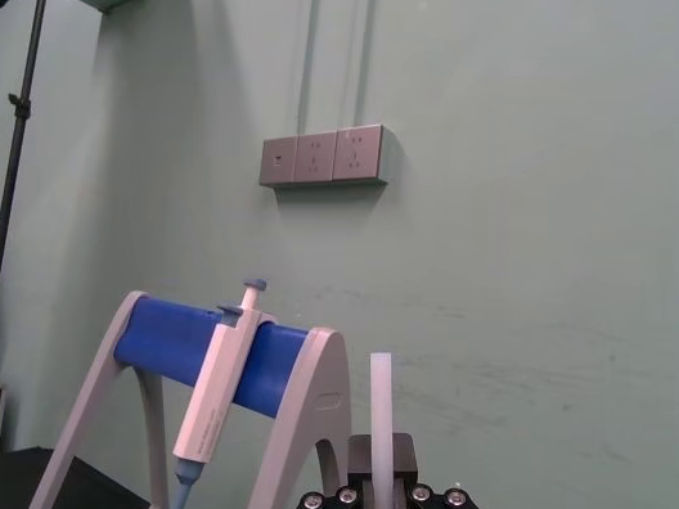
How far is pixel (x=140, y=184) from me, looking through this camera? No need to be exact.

Pixel (x=140, y=184) has a depth from the camera of 1.24 metres.

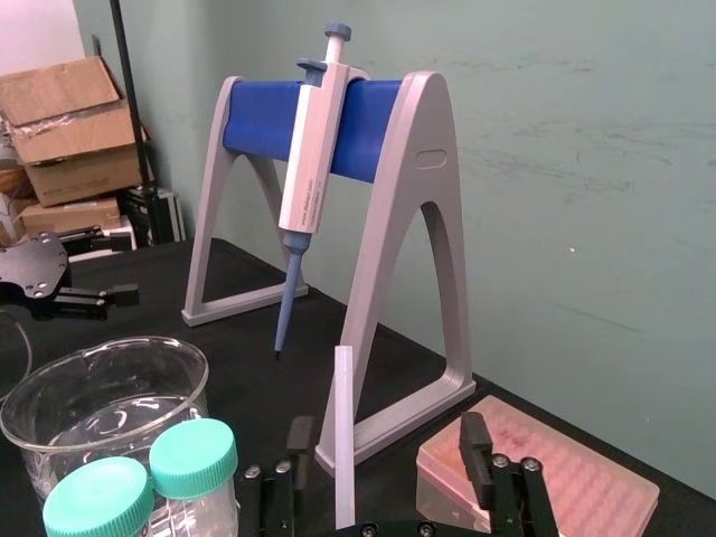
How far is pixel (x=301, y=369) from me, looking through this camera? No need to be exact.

Pixel (x=301, y=369) has a depth from the camera of 0.44 metres.

